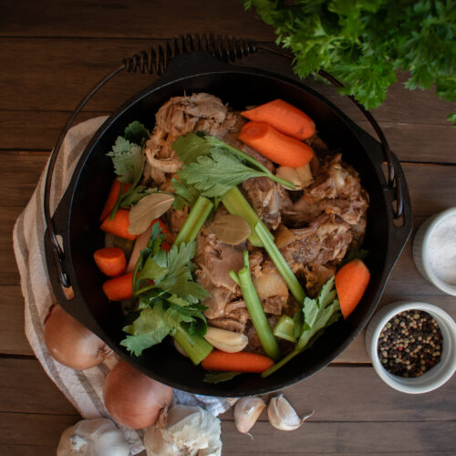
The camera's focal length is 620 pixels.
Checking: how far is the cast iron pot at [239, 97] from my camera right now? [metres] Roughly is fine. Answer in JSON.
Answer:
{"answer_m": 0.58}
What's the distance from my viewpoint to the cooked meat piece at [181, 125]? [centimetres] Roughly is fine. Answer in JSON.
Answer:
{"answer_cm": 55}
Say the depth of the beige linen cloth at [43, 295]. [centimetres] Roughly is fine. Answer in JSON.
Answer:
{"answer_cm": 62}
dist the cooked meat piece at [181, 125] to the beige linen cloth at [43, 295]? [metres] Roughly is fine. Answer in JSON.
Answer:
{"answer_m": 0.22}
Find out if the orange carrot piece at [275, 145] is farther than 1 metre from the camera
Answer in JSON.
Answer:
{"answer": false}
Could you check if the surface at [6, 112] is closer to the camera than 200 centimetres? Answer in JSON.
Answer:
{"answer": true}
